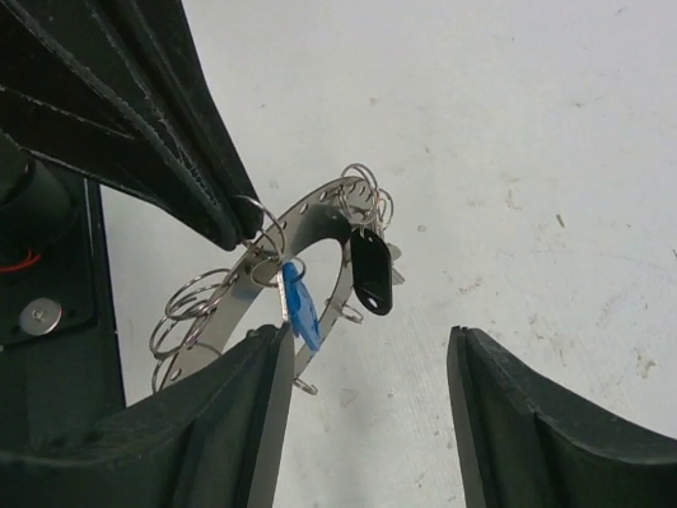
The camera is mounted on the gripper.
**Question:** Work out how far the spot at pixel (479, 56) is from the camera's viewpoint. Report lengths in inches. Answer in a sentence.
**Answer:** The spot at pixel (479, 56) lies at roughly 20.2 in from the camera.

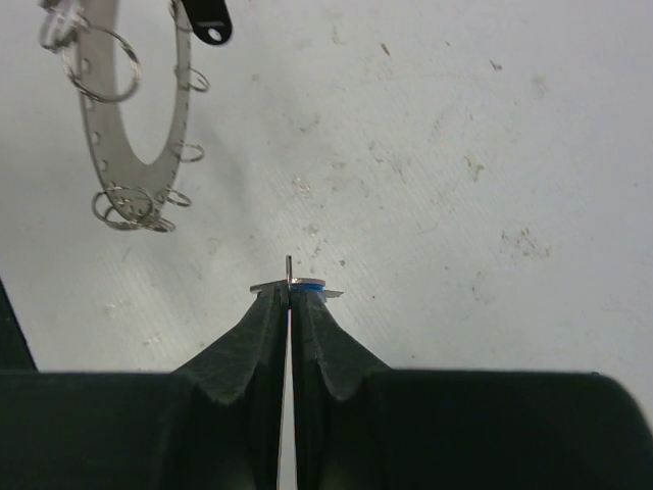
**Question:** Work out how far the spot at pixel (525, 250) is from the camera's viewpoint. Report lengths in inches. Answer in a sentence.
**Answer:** The spot at pixel (525, 250) lies at roughly 13.3 in from the camera.

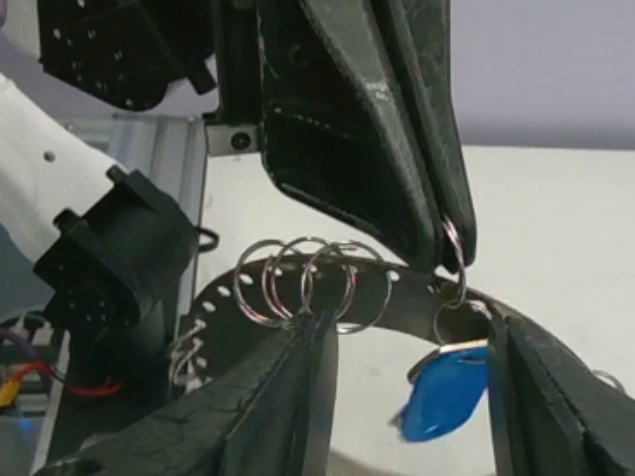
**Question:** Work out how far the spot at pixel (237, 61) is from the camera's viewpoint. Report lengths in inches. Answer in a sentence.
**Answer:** The spot at pixel (237, 61) lies at roughly 8.9 in from the camera.

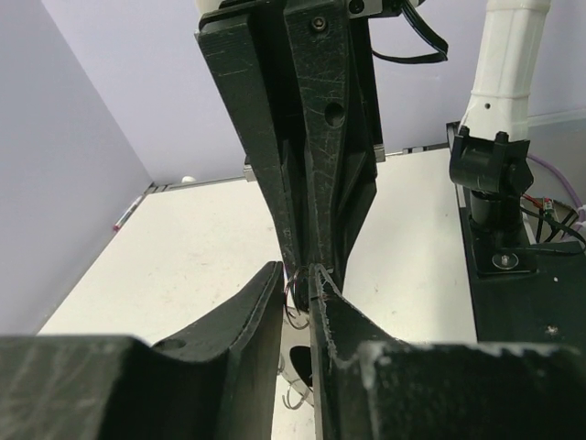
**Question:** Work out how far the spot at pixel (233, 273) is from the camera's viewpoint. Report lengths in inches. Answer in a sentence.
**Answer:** The spot at pixel (233, 273) lies at roughly 25.7 in from the camera.

